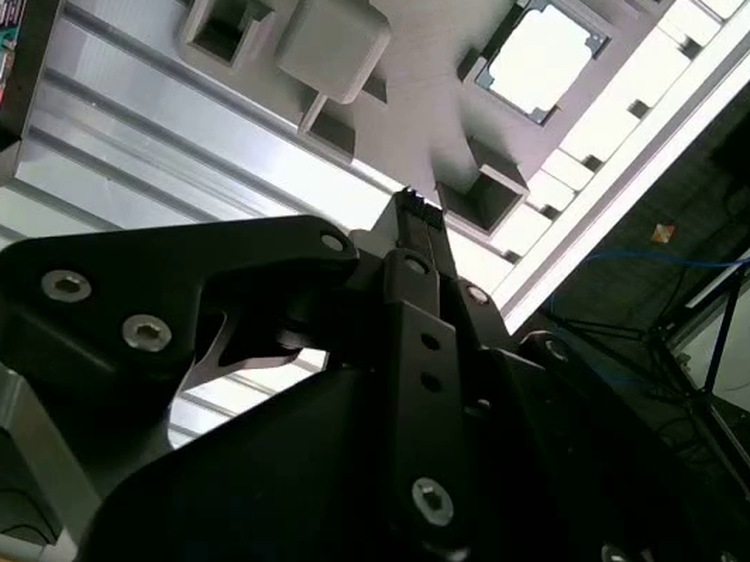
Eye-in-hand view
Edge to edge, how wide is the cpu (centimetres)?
4.3
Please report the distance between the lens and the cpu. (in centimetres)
29.0
